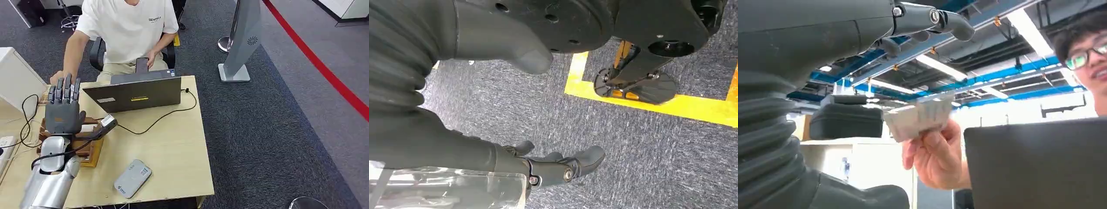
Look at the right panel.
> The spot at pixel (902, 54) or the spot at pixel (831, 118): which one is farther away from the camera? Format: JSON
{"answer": "spot at pixel (902, 54)"}
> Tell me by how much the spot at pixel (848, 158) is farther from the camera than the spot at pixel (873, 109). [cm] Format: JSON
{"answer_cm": 18.7}
